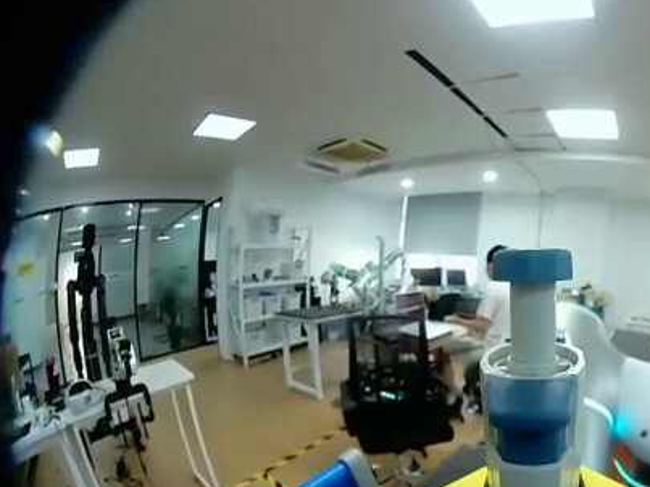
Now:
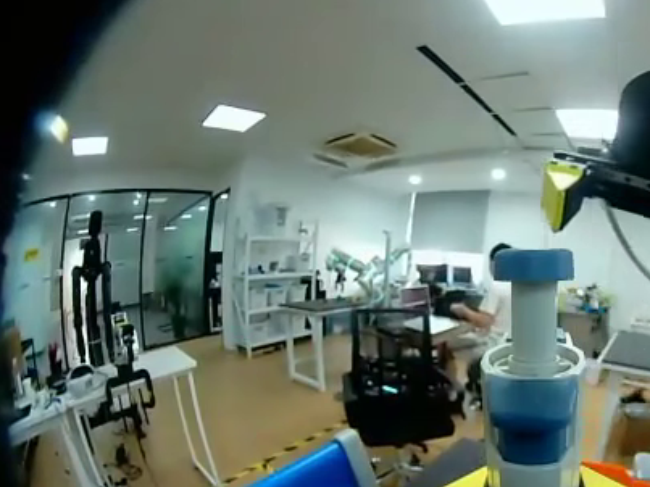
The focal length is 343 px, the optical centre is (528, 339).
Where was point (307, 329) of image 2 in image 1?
[303, 337]
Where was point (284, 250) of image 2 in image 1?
[278, 258]
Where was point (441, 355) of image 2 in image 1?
[437, 360]
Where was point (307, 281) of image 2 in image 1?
[301, 288]
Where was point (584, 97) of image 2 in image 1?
[574, 98]
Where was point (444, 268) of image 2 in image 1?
[438, 271]
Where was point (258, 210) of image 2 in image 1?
[251, 218]
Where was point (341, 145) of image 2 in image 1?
[332, 151]
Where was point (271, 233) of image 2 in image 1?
[265, 240]
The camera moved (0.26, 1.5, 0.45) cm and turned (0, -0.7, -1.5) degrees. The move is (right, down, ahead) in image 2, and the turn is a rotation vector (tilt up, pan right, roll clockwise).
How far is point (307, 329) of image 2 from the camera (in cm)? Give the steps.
In image 1: (303, 337)
Lens distortion: too large to triangulate
Depth by eye ~ 421.9 cm
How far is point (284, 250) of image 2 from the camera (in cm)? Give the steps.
In image 1: (278, 258)
Lens distortion: too large to triangulate
Depth by eye ~ 379.0 cm
